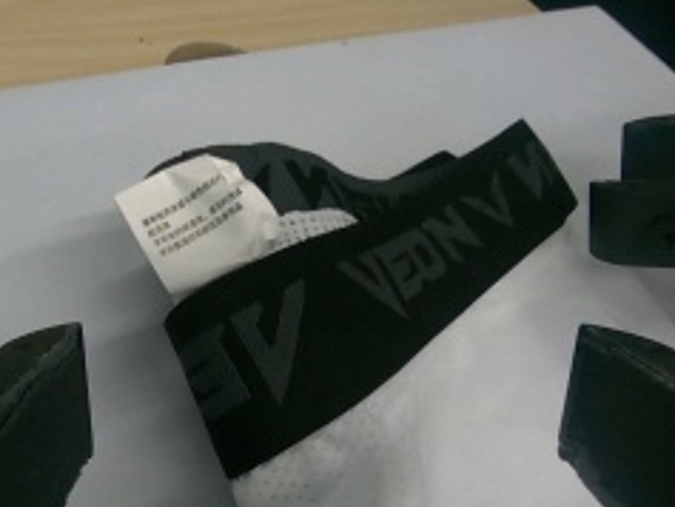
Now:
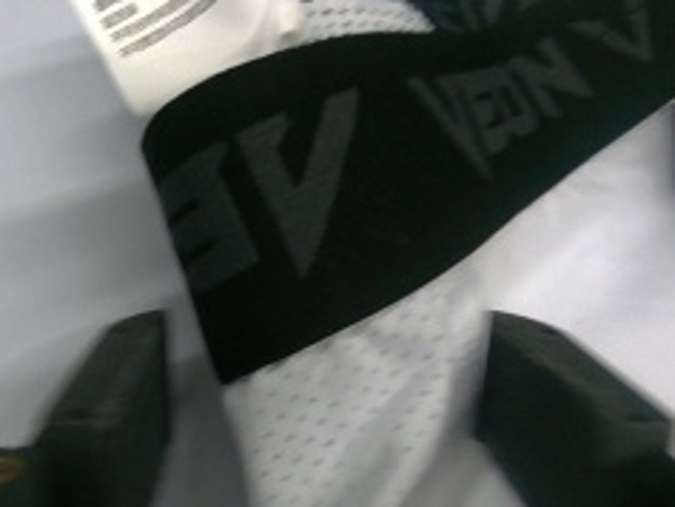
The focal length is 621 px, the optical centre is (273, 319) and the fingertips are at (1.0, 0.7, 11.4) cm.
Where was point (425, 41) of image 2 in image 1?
[352, 232]
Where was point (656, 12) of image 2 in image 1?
[510, 197]
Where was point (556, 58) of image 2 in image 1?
[455, 218]
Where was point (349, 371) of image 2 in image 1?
[315, 462]
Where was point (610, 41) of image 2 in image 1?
[486, 211]
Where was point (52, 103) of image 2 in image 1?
[84, 264]
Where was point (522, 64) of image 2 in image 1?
[432, 223]
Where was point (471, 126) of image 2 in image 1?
[390, 283]
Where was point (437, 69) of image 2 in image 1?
[360, 250]
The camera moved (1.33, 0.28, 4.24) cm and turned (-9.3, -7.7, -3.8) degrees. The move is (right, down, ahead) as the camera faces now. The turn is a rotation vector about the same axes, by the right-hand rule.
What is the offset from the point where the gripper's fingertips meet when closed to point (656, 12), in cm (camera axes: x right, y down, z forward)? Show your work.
Same point in image 1: (510, 197)
Lens distortion: small
Without the rotation = (510, 197) rotated by (9.3, 7.7, 3.8) degrees = (638, 97)
Shift in y = 97 - 12 = 85 px
Pixels from centre = 97 - 319 = -222 px
Depth = (focal length * move down - pixels from centre * move ahead) / shift = (621 * 0.28 - (-222) * 4.24) / 85 = (173.88 - (-941.28)) / 85 = 1115.16 / 85 = 13.1 cm
Right of the camera = (x - centre x) * depth / focal length = (656 - 273) * 13.1 / 621 = 8.1 cm
Down from the camera = (y - centre y) * depth / focal length = (12 - 319) * 13.1 / 621 = -6.5 cm
From the fingertips = (right, down, depth) - fingertips = (8.1, -6.5, 13.1) - (1.0, 0.7, 11.4) = (7.1, -7.2, 1.7) cm
If I closed now, would that point be between the fingertips? no
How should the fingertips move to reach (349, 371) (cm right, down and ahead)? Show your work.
Same point in image 1: (315, 462)
Lens distortion: small
Without the rotation = (315, 462) rotated by (9.3, 7.7, 3.8) degrees = (392, 365)
Shift in x = 392 - 349 = 43 px
Pixels from centre = 392 - 273 = 119 px
Depth = (focal length * move right - pixels from centre * move ahead) / shift = (621 * 1.33 - 119 * 4.24) / 43 = (825.93 - 504.56) / 43 = 321.37 / 43 = 7.5 cm
Right of the camera = (x - centre x) * depth / focal length = (349 - 273) * 7.5 / 621 = 0.9 cm
Down from the camera = (y - centre y) * depth / focal length = (371 - 319) * 7.5 / 621 = 0.6 cm
From the fingertips = (right, down, depth) - fingertips = (0.9, 0.6, 7.5) - (1.0, 0.7, 11.4) = (-0.1, -0.1, -3.9) cm
If I closed now, would that point be between the fingertips? maybe
